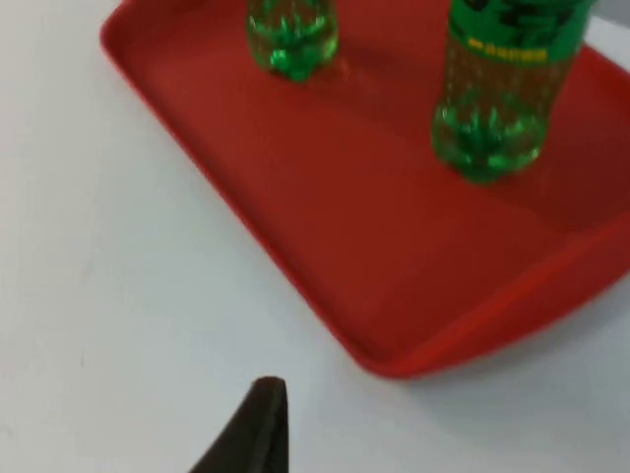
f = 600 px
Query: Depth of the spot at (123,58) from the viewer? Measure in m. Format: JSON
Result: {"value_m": 0.437}
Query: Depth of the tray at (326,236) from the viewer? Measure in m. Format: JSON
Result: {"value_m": 0.348}
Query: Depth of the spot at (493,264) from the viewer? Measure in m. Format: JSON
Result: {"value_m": 0.329}
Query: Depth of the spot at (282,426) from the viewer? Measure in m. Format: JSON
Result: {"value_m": 0.097}
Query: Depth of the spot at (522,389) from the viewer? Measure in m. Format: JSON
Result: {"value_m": 0.300}
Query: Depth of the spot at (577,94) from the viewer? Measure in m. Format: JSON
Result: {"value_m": 0.381}
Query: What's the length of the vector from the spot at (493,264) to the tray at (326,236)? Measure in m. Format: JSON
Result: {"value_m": 0.094}
